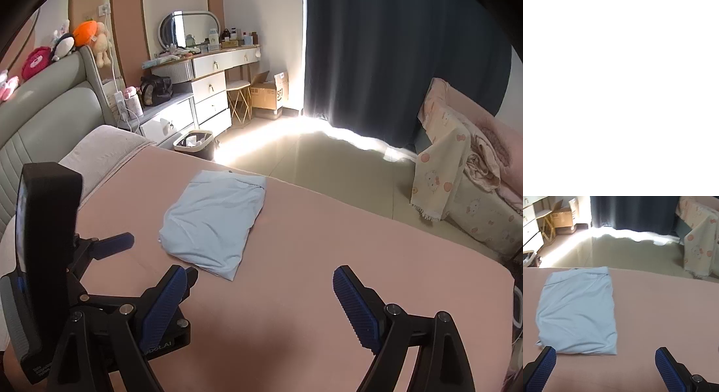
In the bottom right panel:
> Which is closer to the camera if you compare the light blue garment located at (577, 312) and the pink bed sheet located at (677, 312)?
light blue garment
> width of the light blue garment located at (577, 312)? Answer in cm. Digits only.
17.3
